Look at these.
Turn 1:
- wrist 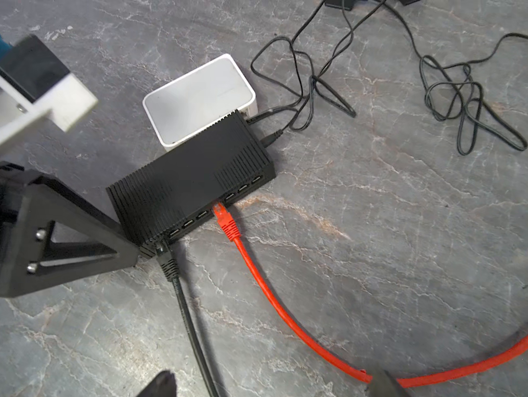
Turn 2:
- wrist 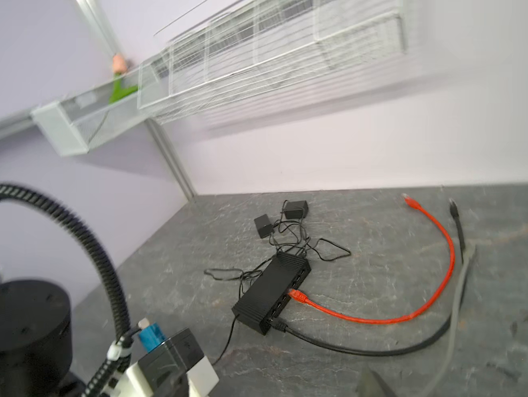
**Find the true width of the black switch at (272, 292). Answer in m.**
0.070 meters

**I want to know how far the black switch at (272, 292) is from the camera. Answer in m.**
0.444 meters

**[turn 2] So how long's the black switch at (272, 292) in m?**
0.147 meters

